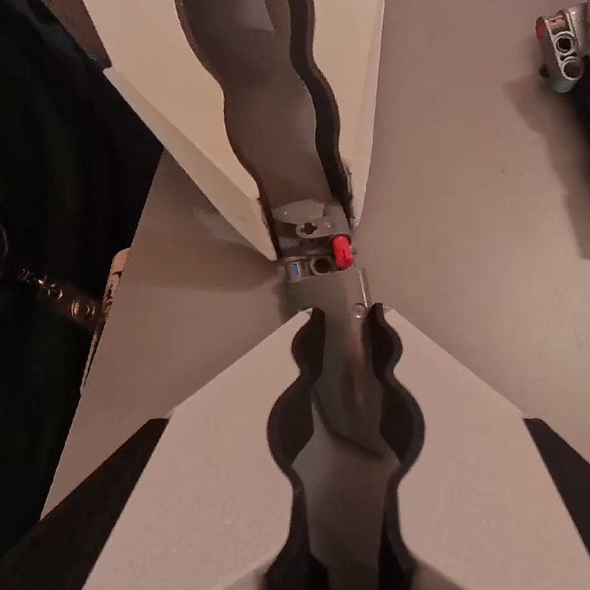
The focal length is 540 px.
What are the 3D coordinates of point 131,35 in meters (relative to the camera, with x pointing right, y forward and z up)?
(-0.035, 0.133, 0.056)

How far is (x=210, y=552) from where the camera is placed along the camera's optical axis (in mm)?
68

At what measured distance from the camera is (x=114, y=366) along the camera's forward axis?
0.173m

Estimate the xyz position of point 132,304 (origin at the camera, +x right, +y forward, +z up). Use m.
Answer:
(-0.051, 0.180, -0.005)

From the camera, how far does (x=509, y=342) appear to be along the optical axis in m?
0.155

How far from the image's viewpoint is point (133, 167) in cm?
23.5

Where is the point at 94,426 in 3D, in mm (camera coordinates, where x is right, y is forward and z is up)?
(-60, 166, -41)

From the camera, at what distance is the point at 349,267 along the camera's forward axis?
15.7 centimetres

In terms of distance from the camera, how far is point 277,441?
0.089 metres

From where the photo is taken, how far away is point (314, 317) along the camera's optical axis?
0.126 meters

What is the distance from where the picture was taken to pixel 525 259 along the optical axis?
16.5cm

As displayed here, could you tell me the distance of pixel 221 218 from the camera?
0.617ft
